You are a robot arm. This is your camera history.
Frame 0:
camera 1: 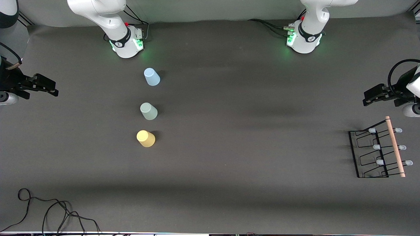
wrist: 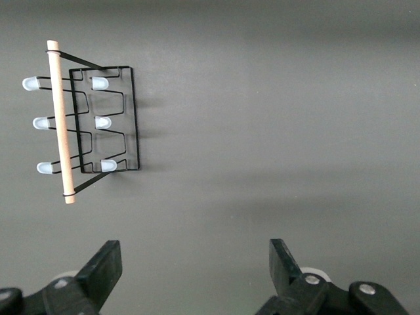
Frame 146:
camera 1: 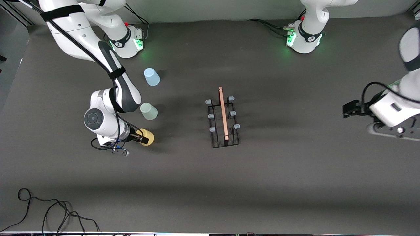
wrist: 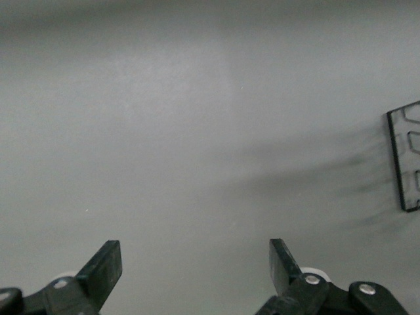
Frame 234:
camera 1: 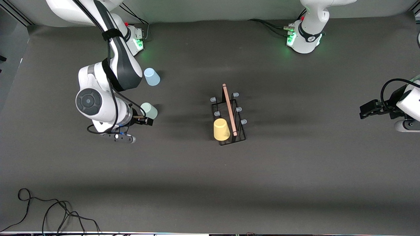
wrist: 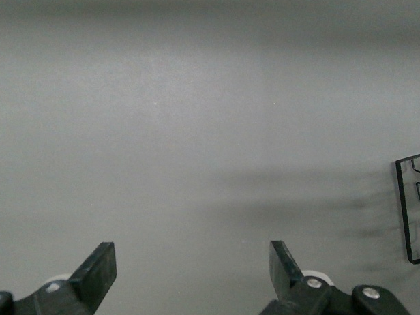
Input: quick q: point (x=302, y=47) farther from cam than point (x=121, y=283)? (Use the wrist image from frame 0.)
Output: Nope.
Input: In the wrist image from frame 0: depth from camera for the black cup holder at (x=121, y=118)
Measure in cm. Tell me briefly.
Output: Depth: 56.1 cm.
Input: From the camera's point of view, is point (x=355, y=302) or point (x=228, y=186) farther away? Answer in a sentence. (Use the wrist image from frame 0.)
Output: I think point (x=228, y=186).
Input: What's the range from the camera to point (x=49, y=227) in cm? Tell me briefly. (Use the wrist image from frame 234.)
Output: Maybe 55.7 cm.
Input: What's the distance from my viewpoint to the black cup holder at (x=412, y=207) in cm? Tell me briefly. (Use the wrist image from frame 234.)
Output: 53.7 cm or so.
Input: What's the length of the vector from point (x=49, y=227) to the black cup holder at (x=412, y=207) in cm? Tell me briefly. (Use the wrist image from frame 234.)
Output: Around 76.2 cm.
